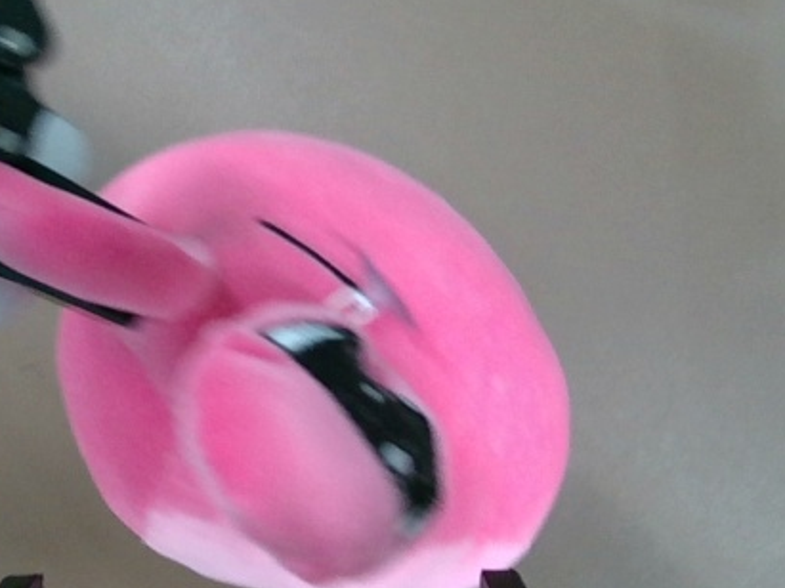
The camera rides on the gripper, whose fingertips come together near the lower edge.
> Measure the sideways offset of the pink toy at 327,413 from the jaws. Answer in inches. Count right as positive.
0.6
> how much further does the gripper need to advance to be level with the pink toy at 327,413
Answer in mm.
27
